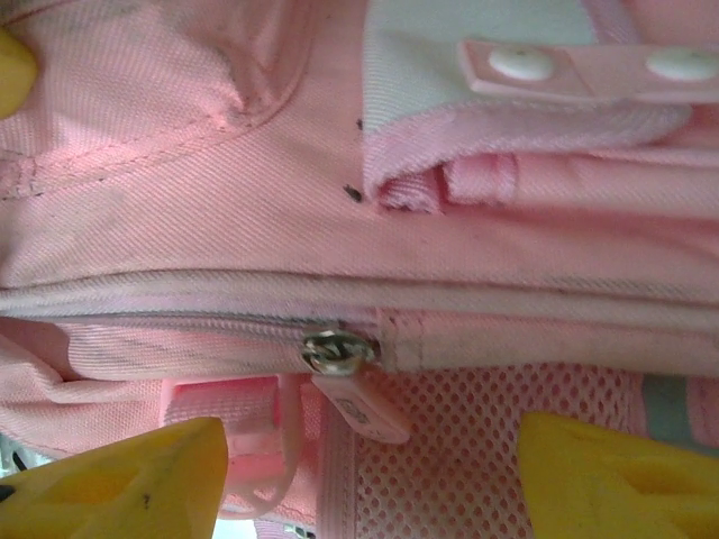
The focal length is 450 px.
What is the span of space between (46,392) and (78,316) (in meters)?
0.030

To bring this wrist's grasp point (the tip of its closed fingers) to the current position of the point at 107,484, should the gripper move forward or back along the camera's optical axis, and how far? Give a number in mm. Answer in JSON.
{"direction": "back", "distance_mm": 21}

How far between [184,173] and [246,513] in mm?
80

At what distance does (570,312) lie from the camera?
0.279ft

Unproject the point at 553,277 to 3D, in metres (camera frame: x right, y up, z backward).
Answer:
(0.037, -0.001, -0.085)

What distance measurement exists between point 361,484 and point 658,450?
5.9 cm

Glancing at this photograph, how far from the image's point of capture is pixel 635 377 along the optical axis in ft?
0.315

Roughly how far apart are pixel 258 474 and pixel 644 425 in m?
0.085

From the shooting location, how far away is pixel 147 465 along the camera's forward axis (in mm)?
70

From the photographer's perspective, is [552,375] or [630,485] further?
[552,375]

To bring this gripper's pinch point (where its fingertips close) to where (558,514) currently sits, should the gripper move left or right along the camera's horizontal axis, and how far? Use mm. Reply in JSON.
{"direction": "right", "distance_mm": 31}

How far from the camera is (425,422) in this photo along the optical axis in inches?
3.98

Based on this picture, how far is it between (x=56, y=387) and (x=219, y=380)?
0.046 m

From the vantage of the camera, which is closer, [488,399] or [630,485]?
[630,485]

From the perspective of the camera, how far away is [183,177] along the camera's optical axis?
0.318 feet

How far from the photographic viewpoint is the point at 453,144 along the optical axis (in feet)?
0.259

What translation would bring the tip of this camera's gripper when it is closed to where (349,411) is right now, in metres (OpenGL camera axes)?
(-0.004, 0.005, -0.002)

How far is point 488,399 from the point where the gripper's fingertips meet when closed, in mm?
28

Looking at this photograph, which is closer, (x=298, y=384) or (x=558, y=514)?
(x=558, y=514)

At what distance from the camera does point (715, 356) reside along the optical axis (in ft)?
0.290

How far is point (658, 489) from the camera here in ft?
0.228

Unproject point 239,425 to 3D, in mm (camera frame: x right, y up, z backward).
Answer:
(-26, -33, -98)

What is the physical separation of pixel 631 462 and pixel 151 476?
0.244ft

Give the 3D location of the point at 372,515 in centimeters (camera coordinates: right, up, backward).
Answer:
(0.3, -5.4, -9.8)

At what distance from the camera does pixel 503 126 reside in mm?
78
